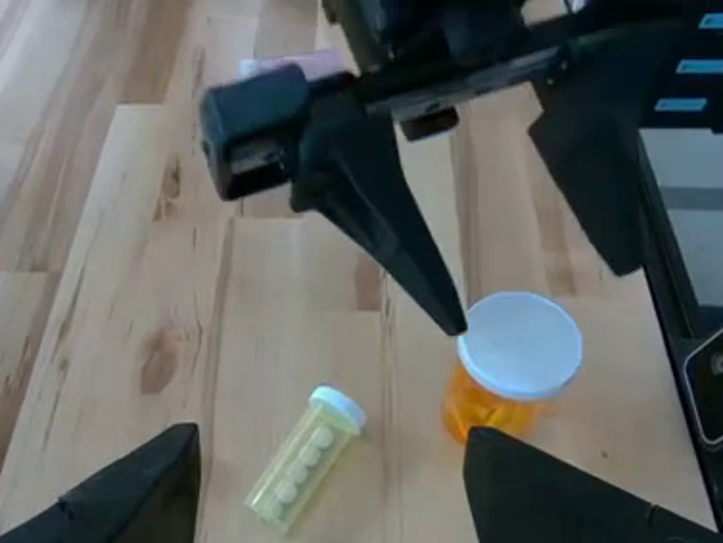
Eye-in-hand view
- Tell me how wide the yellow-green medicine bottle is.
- 24 mm.
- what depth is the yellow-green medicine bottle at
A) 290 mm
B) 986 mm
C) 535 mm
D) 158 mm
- A) 290 mm
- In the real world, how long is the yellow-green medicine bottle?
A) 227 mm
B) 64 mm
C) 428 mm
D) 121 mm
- B) 64 mm
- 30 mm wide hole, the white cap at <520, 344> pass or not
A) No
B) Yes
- A) No
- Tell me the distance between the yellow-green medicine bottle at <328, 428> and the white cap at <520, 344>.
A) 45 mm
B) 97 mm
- B) 97 mm
